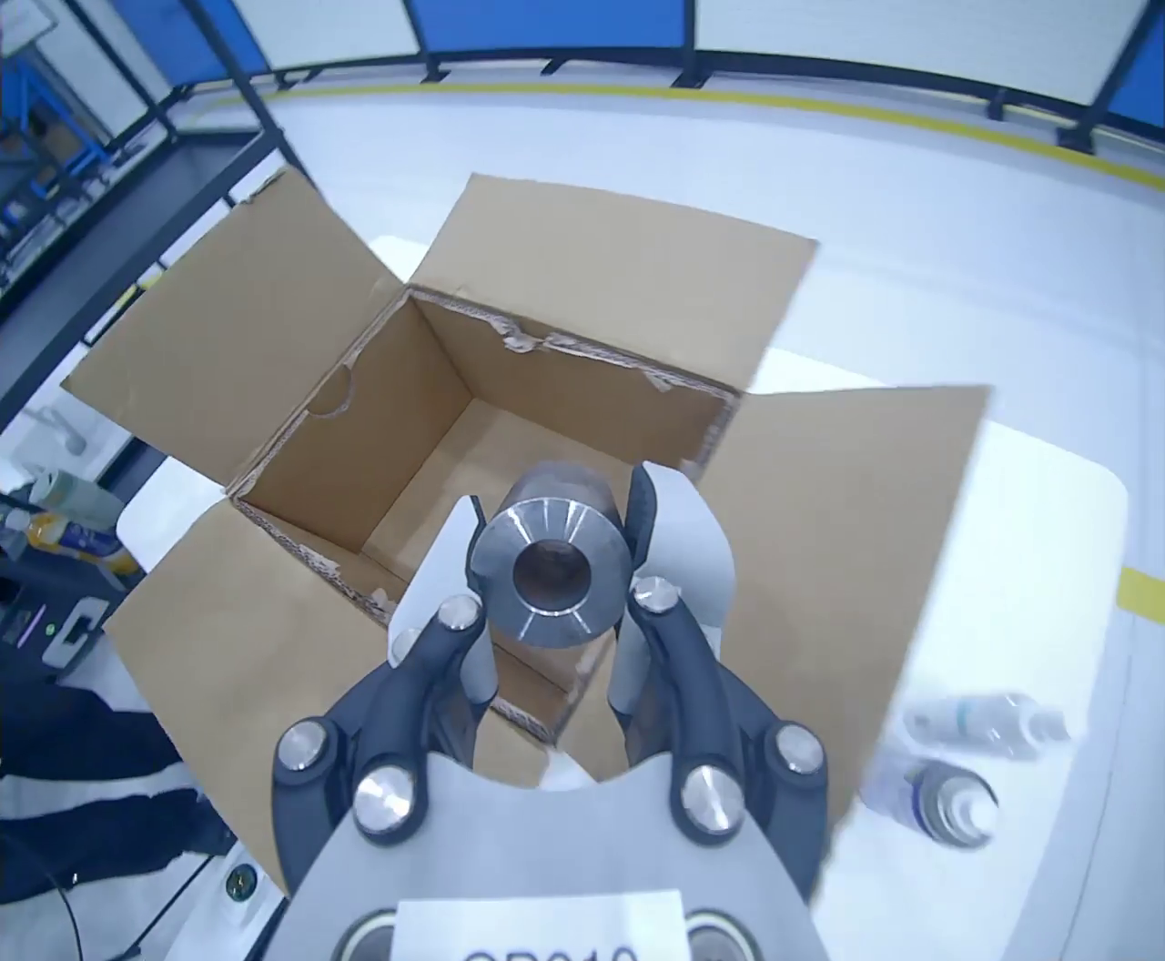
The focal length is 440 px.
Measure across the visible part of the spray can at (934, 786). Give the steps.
Actual size ~ 4.1 cm
Edges: (920, 832), (943, 762)
Size in pixels = sqrt((943 - 920)**2 + (832 - 762)**2) = 74 px
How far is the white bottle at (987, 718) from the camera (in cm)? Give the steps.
Actual size ~ 3.4 cm
Edges: (987, 694), (987, 753)
Size in pixels = 753 - 694 = 59 px
Depth = focal length * actual size / size in pixels = 440 * 3.4 / 59 = 25.4 cm
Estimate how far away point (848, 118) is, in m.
1.56
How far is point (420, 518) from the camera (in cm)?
45.6
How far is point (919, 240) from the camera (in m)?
1.27
